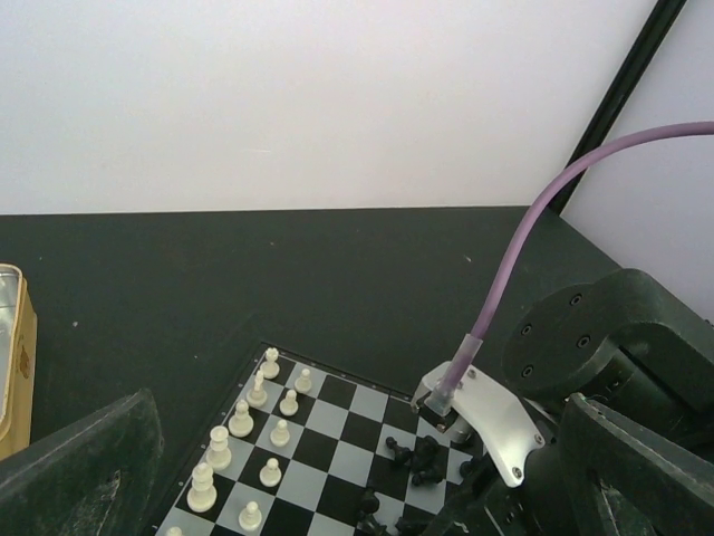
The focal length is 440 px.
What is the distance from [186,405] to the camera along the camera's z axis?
38.0 cm

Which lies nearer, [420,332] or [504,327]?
[420,332]

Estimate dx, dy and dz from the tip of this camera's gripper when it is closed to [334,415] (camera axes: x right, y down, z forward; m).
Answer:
(-0.022, 0.096, 0.293)

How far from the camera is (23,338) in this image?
36.3 centimetres

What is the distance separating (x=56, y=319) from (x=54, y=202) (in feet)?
0.759

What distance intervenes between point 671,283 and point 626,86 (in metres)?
0.358

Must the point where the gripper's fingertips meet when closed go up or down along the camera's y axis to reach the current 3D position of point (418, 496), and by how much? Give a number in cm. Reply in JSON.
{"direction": "down", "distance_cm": 14.8}

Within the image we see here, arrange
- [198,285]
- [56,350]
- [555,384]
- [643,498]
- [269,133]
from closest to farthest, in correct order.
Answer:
[643,498] < [555,384] < [56,350] < [198,285] < [269,133]

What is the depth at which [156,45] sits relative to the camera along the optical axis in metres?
0.499

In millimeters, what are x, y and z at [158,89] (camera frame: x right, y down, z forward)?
(-245, -222, 530)

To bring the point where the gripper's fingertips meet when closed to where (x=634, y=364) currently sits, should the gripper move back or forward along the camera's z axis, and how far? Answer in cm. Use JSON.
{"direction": "forward", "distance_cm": 6.4}

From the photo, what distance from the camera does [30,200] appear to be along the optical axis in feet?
1.834

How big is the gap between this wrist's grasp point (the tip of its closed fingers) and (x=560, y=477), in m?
0.172

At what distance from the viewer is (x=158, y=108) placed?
0.545 metres

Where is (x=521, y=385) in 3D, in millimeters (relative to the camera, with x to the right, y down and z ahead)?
(68, 48, 182)

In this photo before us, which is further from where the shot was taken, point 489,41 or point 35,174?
point 489,41

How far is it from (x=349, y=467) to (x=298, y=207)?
460 millimetres

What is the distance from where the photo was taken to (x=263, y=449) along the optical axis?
0.350m

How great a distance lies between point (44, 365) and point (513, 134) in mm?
766

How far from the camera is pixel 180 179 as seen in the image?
24.22 inches

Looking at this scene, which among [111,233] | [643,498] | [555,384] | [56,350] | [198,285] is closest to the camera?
[643,498]

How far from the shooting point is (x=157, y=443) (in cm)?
9.5

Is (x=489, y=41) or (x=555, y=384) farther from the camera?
(x=489, y=41)

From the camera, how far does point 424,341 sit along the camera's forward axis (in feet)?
1.670

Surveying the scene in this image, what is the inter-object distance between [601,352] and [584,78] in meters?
0.772

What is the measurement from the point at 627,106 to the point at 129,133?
2.735 feet

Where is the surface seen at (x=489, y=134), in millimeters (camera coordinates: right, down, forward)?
(230, -240, 767)
